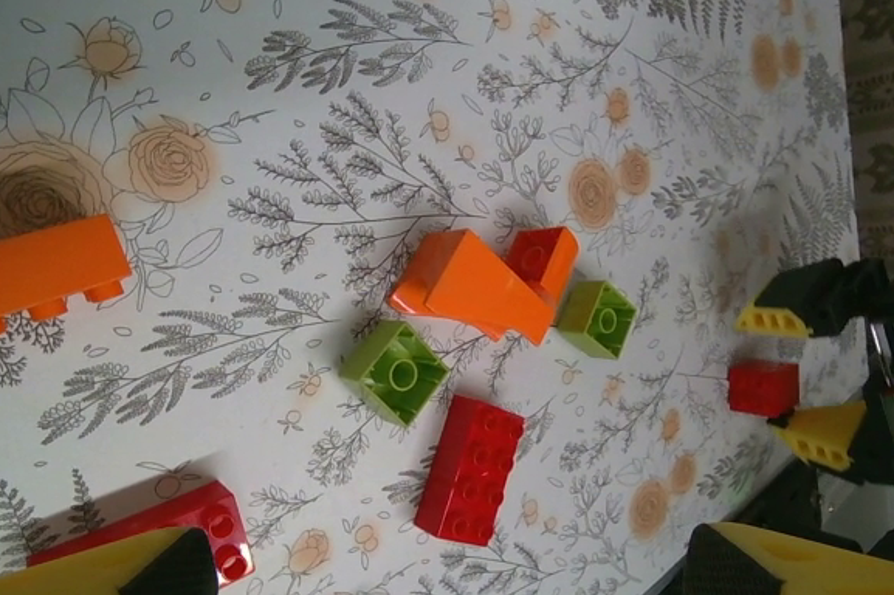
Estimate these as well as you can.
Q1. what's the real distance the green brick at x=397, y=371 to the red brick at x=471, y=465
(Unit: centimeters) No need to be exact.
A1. about 6 centimetres

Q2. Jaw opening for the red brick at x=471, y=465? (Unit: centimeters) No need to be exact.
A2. about 4 centimetres

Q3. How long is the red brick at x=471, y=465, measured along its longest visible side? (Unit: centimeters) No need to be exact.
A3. about 6 centimetres

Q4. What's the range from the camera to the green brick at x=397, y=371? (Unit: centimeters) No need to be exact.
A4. about 25 centimetres

